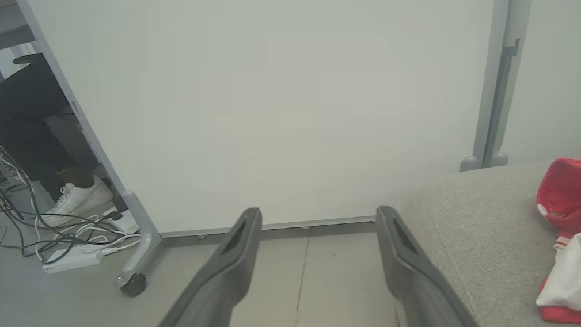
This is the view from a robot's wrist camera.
camera-to-grey seat at (482,237) distance (millimeters): 302
camera depth of pixel (420,54) (millimeters): 607
3D dist pixel (452,88) to the grey seat at (482,237) (millimeters): 441
measured depth of pixel (378,70) (millimeters): 632
